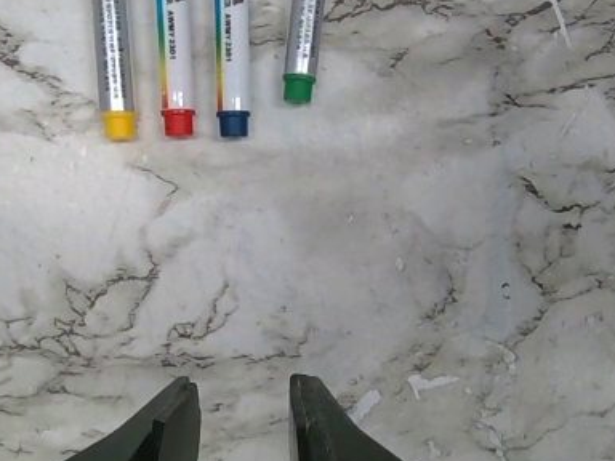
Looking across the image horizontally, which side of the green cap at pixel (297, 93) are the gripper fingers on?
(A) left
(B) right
A
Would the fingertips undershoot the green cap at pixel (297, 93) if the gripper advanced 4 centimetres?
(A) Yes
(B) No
A
